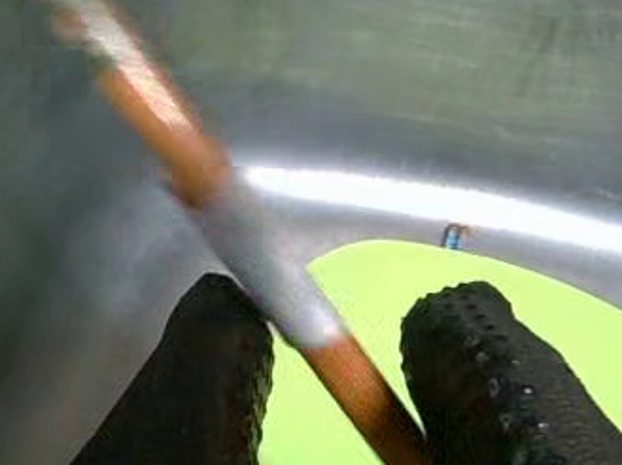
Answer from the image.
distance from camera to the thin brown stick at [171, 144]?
3.4 in
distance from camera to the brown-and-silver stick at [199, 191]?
3.5 in
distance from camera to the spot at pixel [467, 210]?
17.0 in
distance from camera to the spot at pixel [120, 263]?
14.0 in
